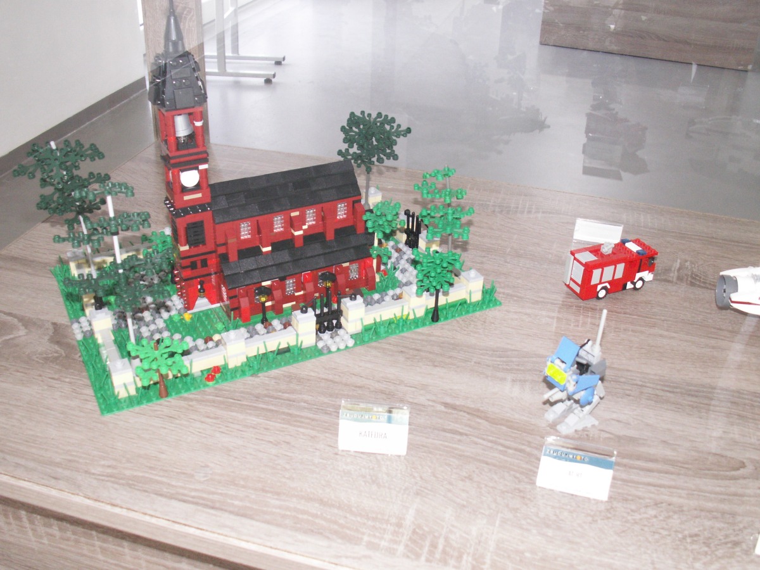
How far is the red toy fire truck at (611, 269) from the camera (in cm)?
78.8
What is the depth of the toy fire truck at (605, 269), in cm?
78.8
